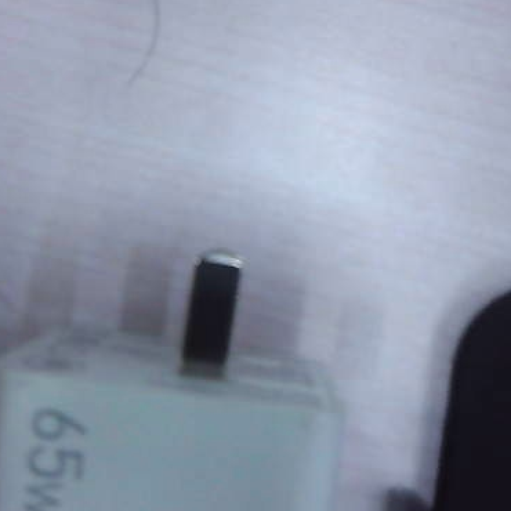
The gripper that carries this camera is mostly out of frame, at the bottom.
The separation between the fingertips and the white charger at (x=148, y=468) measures 2.0 cm.
